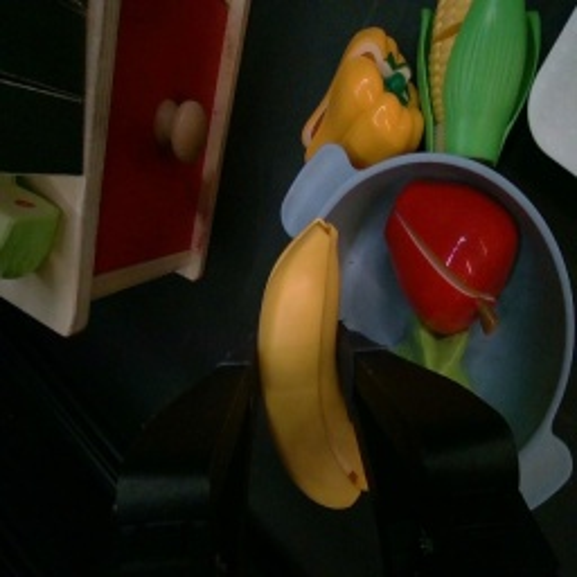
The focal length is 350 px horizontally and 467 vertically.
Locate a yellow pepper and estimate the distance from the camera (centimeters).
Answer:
[368, 102], 15.8 centimeters

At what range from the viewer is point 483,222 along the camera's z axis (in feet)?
0.456

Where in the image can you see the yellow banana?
(300, 361)

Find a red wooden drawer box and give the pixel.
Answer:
(158,136)

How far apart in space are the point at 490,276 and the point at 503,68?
0.065m

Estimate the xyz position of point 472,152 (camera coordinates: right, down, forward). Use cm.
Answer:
(7.7, -4.4, 14.9)

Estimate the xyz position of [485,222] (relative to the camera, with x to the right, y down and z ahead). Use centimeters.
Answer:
(7.8, -2.1, 13.9)

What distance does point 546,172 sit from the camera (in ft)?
0.567

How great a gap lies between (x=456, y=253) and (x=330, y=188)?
0.057 meters

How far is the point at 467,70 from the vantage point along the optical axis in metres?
0.145

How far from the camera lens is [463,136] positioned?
0.150m

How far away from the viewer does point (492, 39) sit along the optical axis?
0.465ft

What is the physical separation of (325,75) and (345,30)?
2.1 cm

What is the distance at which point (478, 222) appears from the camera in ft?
0.458

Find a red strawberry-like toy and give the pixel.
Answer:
[449,249]

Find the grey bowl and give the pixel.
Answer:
(530, 339)

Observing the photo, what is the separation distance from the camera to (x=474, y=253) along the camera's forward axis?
0.139 m

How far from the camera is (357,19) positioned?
7.76 inches
